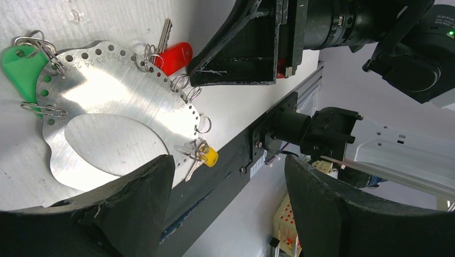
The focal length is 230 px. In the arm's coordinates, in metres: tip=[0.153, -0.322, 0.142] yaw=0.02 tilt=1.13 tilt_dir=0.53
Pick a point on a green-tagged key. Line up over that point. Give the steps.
Green-tagged key: at (22, 68)
Going straight down, the gripper lands at: (119, 128)
Offset right in the picture ≈ -0.051 m
Offset up in the picture ≈ 0.057 m
Picture right, in the arm's axes = (cos(yaw), sin(yaw)) = (cos(0.02), sin(0.02)) = (1.000, 0.020)
Picture up, in the arm's axes = (-sin(yaw), cos(yaw)) = (-0.020, 1.000)
Move = offset right · picture right + offset up · picture up = -0.051 · (1.000, 0.020) + 0.057 · (-0.020, 1.000) = (-0.052, 0.056) m
Goal = tip + move = (0.153, -0.322) + (-0.052, 0.056) = (0.101, -0.266) m
Distance to move = √((-0.052)² + 0.056²) = 0.076 m
Lined up to begin with (within 0.02 m)? 0.076 ≥ 0.02, so no
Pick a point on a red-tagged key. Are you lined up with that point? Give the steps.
Red-tagged key: at (177, 55)
Going straight down, the gripper lands at: (119, 128)
Offset right in the picture ≈ 0.068 m
Offset up in the picture ≈ 0.053 m
Picture right, in the arm's axes = (cos(yaw), sin(yaw)) = (cos(0.02), sin(0.02)) = (1.000, 0.020)
Picture up, in the arm's axes = (-sin(yaw), cos(yaw)) = (-0.020, 1.000)
Move = offset right · picture right + offset up · picture up = 0.068 · (1.000, 0.020) + 0.053 · (-0.020, 1.000) = (0.067, 0.054) m
Goal = tip + move = (0.153, -0.322) + (0.067, 0.054) = (0.220, -0.268) m
Distance to move = √(0.067² + 0.054²) = 0.086 m
Lined up (within 0.02 m)? 0.086 ≥ 0.02, so no
